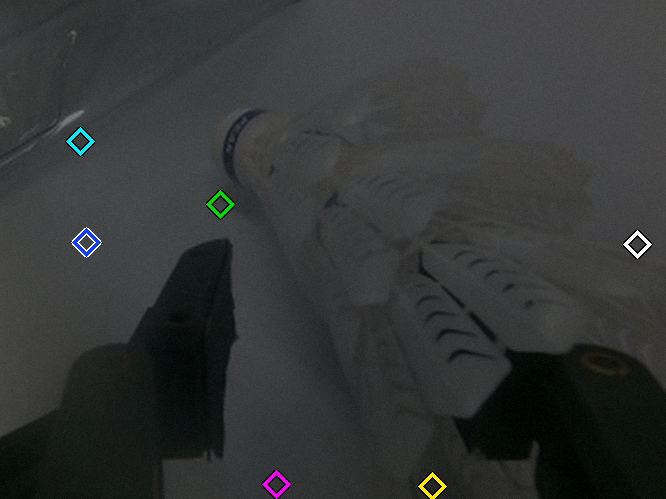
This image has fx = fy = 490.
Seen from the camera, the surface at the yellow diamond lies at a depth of 10.6 cm.
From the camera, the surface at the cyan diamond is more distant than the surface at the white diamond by 4.8 cm.
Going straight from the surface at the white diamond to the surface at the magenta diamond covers 11.3 cm.
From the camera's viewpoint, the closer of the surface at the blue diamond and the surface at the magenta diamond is the surface at the magenta diamond.
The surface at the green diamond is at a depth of 16.1 cm.
